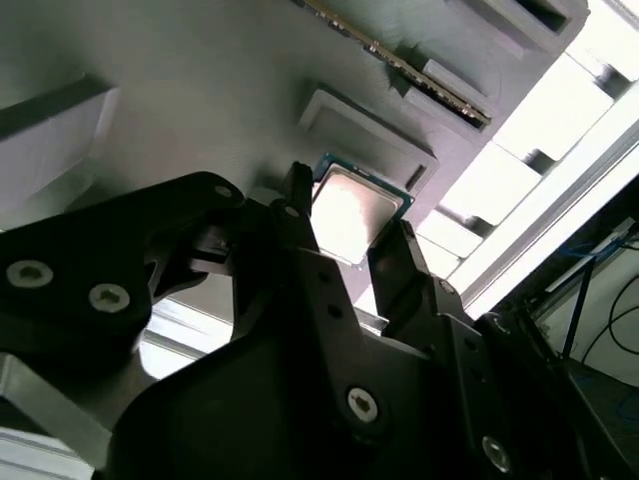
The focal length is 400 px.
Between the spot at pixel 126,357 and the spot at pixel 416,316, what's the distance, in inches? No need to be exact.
3 inches.
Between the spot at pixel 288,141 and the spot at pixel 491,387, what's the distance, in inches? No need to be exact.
5 inches.
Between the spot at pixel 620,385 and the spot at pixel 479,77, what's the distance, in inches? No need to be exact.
69 inches.
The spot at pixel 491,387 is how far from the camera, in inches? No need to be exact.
3 inches.
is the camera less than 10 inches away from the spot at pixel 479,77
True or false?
True.
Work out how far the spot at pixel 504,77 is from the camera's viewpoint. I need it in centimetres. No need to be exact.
15 centimetres.
